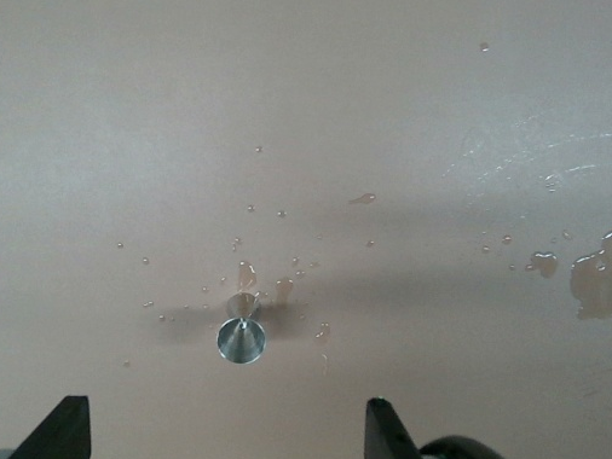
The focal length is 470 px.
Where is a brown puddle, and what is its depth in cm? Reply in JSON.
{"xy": [605, 277], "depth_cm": 56.9}
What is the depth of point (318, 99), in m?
0.54
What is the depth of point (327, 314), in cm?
57.3
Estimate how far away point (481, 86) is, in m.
0.54
